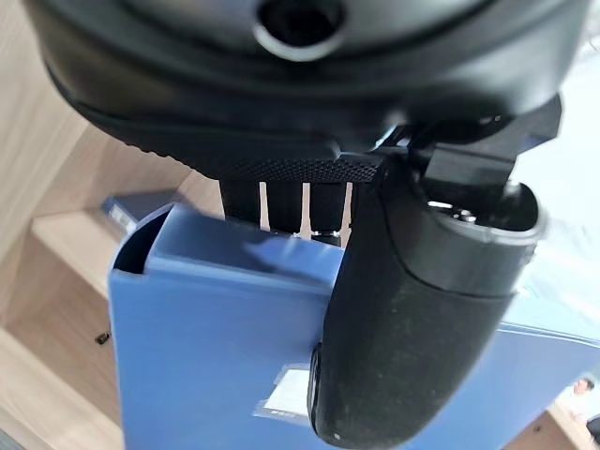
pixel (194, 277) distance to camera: 3.8 in
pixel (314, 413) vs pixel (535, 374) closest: pixel (314, 413)
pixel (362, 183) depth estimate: 3.7 in
